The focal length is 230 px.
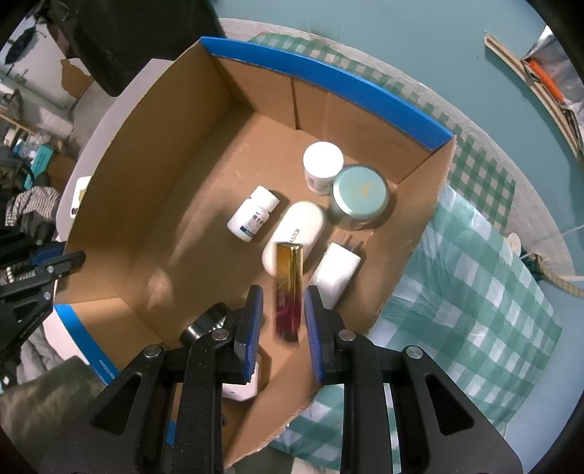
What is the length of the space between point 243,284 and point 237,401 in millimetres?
136

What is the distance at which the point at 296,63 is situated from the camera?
12.6 cm

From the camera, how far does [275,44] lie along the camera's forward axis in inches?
24.35

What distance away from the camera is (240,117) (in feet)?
0.778

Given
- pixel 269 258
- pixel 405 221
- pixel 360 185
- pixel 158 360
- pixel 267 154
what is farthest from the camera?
pixel 267 154

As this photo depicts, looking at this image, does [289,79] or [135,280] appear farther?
[135,280]

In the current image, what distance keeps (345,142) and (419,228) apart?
128 millimetres

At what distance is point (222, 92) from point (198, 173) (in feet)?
0.322

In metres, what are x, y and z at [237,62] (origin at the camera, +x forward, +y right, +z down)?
(0.154, -0.040, -0.155)

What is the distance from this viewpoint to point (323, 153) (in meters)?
0.164

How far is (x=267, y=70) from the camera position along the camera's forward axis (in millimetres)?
149

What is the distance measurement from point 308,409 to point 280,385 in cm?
8.6

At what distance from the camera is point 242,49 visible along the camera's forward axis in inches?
5.24

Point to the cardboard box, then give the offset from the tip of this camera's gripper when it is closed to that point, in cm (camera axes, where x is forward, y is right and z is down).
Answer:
[175,152], offset (8.2, -11.7, -12.6)

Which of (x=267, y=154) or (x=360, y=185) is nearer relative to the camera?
(x=360, y=185)

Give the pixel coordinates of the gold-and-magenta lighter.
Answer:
[288,288]

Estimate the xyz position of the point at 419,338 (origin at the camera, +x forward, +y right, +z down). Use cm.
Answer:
(19.1, 14.7, 11.1)

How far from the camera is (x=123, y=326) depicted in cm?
19.6

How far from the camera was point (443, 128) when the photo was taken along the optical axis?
3.98 inches
